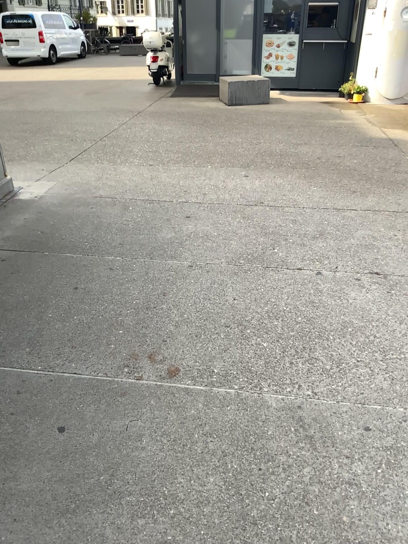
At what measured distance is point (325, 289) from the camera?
272cm

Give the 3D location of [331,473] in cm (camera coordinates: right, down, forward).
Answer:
(45, 73, 159)

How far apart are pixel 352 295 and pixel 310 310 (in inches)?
12.4

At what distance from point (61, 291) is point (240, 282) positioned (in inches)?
42.8

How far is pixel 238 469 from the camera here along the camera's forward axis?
161 centimetres

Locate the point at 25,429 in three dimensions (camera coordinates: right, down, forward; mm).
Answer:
(-700, 643, 1781)

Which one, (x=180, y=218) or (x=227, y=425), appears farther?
(x=180, y=218)

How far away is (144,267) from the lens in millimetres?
2984

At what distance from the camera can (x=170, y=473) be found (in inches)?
62.9

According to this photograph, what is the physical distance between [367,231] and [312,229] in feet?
1.37

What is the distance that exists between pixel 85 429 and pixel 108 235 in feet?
6.25

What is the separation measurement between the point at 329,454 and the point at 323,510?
0.23m

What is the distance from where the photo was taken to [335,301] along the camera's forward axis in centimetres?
259

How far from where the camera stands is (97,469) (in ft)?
5.29

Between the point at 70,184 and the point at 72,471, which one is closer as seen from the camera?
the point at 72,471

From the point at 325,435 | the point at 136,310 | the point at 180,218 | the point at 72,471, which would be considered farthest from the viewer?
the point at 180,218

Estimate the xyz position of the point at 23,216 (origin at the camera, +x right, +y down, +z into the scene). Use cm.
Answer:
(-152, -42, 382)

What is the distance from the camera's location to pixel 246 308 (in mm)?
2543

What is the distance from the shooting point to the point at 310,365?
211 centimetres

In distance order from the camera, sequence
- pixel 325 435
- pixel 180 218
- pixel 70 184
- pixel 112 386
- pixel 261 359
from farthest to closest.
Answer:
1. pixel 70 184
2. pixel 180 218
3. pixel 261 359
4. pixel 112 386
5. pixel 325 435

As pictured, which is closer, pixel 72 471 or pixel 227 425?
pixel 72 471

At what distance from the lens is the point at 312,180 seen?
461cm

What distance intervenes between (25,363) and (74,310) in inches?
18.5
